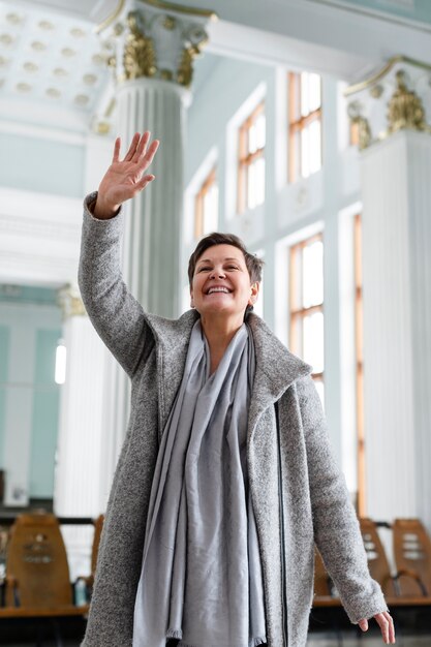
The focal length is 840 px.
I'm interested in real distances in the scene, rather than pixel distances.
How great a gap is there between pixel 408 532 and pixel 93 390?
27.1 feet

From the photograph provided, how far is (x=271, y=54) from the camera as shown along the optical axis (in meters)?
9.28

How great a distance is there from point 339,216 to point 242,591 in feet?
37.1

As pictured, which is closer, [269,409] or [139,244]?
[269,409]

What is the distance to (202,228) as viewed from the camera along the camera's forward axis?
18922mm

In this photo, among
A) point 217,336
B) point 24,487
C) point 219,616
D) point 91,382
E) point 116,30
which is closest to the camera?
point 219,616

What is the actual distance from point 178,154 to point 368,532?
3.99 metres

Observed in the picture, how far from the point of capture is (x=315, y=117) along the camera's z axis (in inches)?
565

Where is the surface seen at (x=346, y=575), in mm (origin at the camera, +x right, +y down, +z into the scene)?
(345, 661, 2193)

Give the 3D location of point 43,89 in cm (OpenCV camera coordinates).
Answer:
(-294, -401, 1430)

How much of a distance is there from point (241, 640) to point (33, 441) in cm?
2229

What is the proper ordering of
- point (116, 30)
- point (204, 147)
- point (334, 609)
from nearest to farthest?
point (334, 609)
point (116, 30)
point (204, 147)

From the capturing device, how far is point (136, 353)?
7.63 feet

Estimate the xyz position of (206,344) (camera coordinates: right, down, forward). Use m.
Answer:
(-0.03, 0.06, 2.32)

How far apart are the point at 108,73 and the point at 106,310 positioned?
12.2 metres

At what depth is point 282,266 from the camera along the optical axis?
14742 millimetres

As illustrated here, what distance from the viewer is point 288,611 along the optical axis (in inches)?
82.0

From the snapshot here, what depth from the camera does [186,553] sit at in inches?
79.7

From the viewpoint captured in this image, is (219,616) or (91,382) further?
(91,382)

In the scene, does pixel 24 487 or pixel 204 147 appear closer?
pixel 204 147

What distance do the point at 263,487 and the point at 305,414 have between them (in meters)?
0.27

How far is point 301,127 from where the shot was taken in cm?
1480

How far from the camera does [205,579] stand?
6.51 feet
